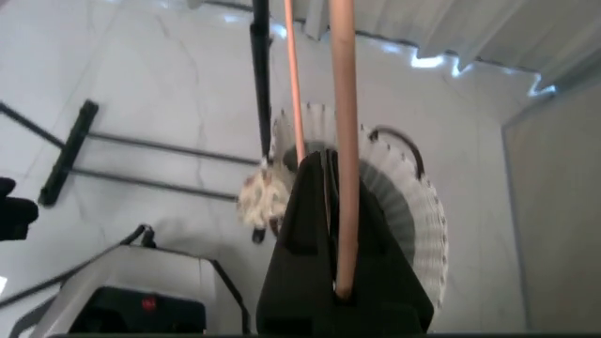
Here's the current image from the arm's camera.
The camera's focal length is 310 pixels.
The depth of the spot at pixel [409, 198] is 746 millimeters.
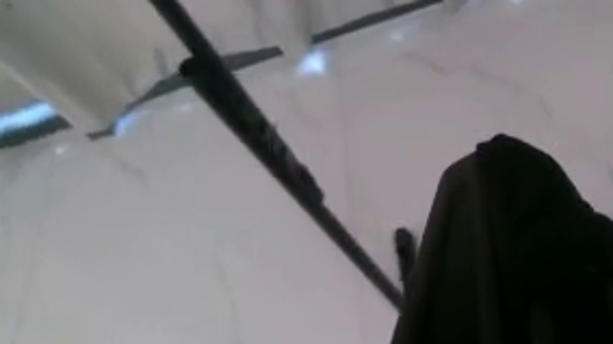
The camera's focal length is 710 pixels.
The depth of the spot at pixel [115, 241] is 1658 millimeters.
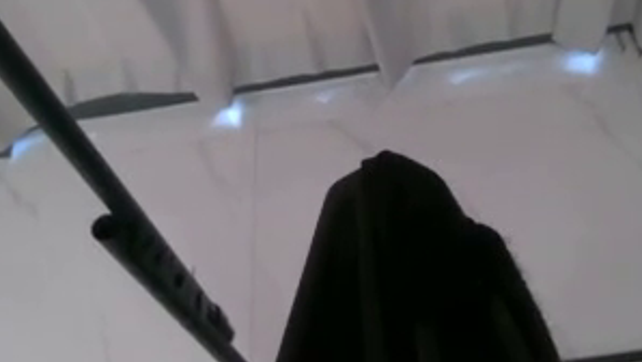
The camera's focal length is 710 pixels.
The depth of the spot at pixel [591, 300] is 1194 millimeters.
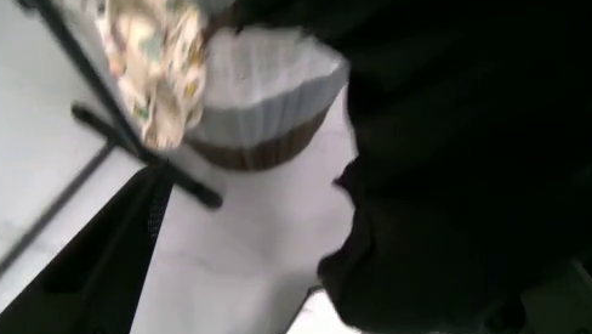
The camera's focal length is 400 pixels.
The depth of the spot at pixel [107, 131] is 871 millimeters.
